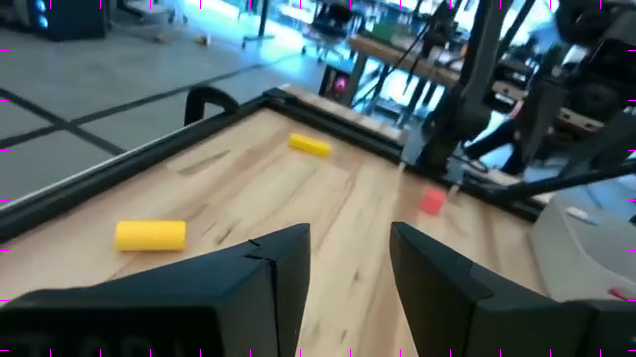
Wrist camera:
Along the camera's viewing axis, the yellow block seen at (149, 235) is 31.3 centimetres out.
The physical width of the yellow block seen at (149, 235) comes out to 3.0 centimetres.
